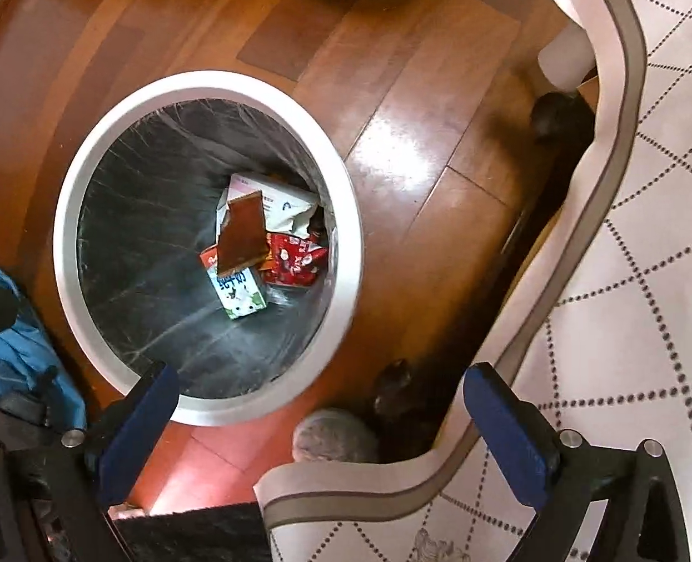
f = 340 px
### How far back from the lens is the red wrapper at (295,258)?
I'd estimate 34.4cm.

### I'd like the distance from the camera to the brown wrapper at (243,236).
Somewhere near 33.0cm.

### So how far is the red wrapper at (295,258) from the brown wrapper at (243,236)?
Approximately 5.8cm.

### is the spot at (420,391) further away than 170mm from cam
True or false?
True.

